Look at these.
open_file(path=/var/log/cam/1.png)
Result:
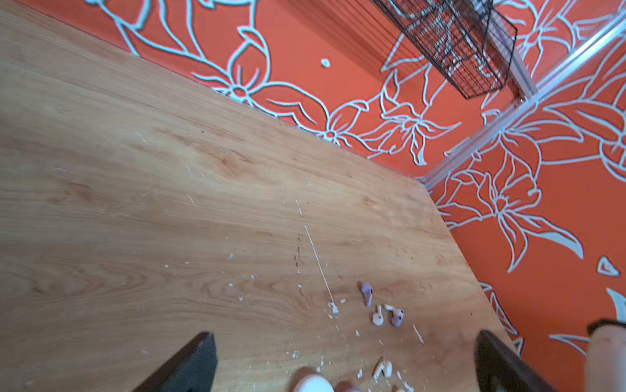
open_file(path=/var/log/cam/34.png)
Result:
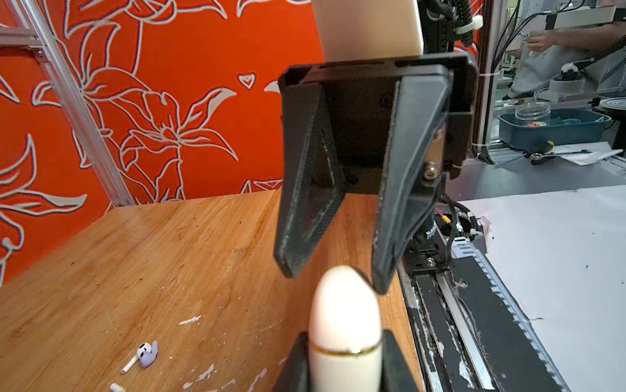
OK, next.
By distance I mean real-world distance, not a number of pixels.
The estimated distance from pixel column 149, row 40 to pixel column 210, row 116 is 19.5 centimeters.
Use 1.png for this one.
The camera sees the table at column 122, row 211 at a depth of 28.5 centimeters.
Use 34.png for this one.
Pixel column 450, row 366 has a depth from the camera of 26.3 centimeters.
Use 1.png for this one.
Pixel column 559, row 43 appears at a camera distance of 59.9 centimeters.
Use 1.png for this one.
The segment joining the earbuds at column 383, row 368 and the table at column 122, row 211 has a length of 34.7 centimeters.
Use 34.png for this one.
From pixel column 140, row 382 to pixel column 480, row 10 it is 85.8 centimeters.
